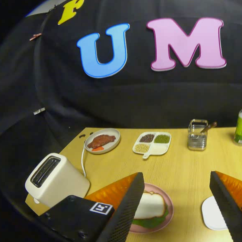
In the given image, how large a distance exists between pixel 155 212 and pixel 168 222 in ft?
0.150

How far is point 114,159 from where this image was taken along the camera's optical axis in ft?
1.869

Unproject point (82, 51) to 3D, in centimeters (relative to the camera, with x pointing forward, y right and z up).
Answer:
(69.1, -27.8, 45.0)

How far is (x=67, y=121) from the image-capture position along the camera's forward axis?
1.077 m

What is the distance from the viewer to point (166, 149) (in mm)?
511

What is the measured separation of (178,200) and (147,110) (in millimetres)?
534

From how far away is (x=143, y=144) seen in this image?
591 millimetres

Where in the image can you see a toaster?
(55, 180)

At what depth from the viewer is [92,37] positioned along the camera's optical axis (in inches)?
24.60

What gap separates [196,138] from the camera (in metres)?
0.441

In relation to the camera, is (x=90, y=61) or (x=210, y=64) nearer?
(x=210, y=64)

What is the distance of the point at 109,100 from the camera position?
789 millimetres

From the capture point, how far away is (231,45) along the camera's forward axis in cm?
36.9

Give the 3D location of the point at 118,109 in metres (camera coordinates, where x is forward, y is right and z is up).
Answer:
(0.800, -0.020, 0.075)

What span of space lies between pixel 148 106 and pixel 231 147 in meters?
0.470

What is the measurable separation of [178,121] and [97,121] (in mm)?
538

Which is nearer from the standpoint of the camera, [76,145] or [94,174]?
[94,174]

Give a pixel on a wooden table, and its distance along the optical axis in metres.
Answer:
(198, 165), 0.388 metres

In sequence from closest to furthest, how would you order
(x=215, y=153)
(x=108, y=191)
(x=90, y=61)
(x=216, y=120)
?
(x=108, y=191)
(x=215, y=153)
(x=216, y=120)
(x=90, y=61)
